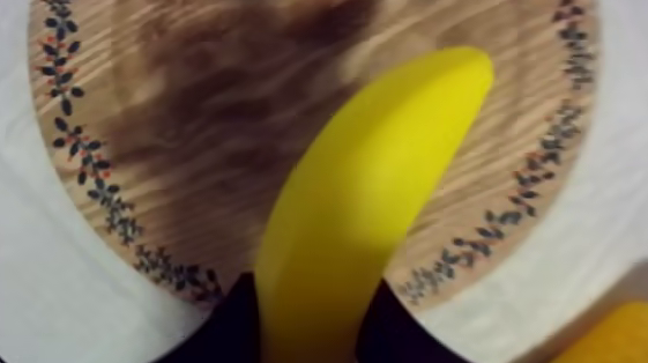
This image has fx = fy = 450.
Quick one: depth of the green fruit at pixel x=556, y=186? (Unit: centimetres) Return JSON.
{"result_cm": null}

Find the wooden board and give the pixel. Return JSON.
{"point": [192, 118]}

